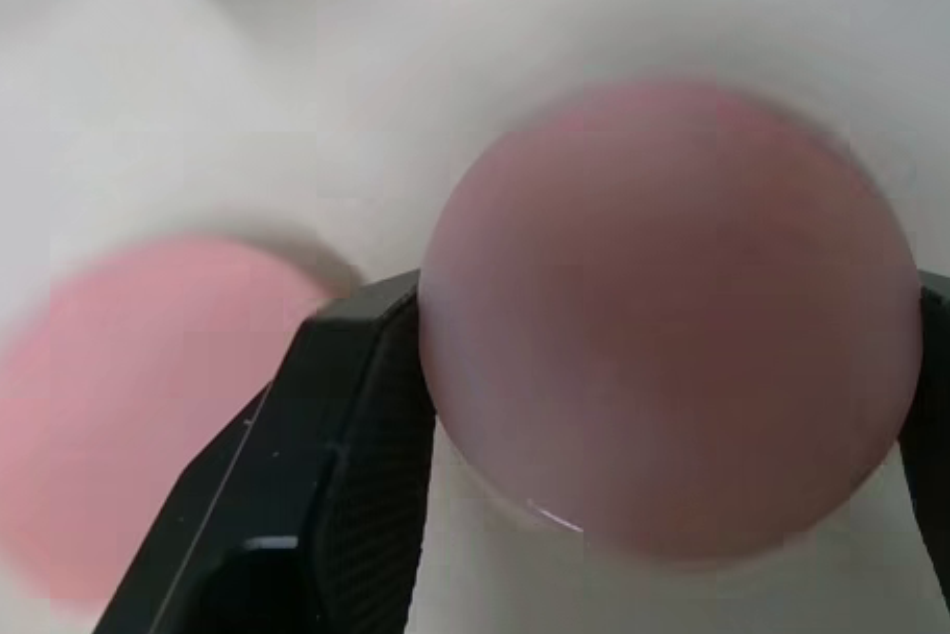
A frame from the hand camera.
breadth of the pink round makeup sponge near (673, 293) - 0.049 m.
